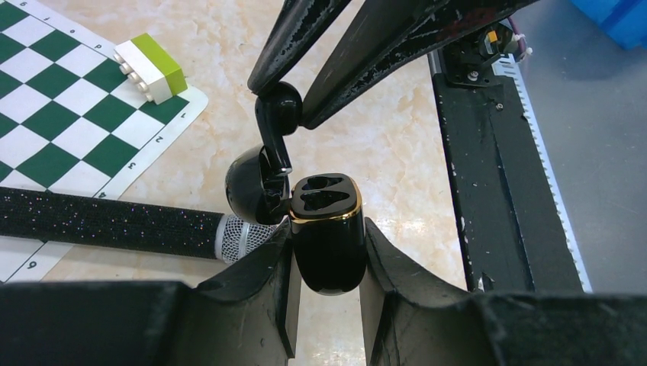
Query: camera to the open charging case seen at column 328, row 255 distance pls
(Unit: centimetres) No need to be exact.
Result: 9 cm or so.
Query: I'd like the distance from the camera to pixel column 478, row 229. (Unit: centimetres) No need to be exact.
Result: The camera is 34 cm from pixel column 478, row 229.
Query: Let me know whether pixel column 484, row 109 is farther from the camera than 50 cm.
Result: no
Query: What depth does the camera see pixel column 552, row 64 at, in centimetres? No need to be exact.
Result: Pixel column 552, row 64 sits about 48 cm away.
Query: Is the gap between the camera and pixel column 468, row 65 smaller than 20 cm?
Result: no
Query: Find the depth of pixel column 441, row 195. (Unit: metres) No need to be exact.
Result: It's about 0.36 m away.
